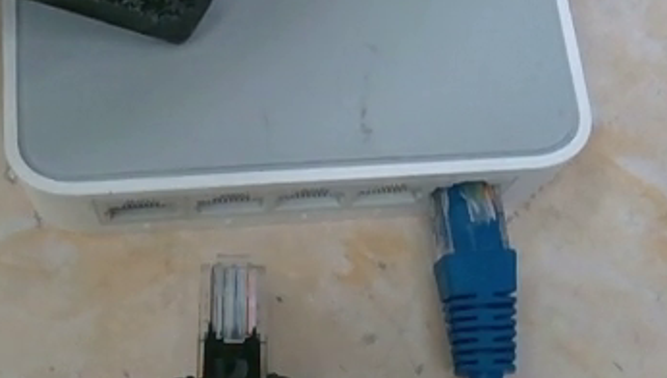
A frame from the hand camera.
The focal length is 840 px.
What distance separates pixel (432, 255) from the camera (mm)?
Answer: Around 164 millimetres.
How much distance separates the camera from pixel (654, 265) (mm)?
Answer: Around 171 millimetres.
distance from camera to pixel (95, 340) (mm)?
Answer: Around 149 millimetres.
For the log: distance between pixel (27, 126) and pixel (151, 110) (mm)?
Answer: Around 21 millimetres.
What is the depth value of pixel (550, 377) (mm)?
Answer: Around 160 millimetres.
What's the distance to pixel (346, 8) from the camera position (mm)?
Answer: Around 156 millimetres.
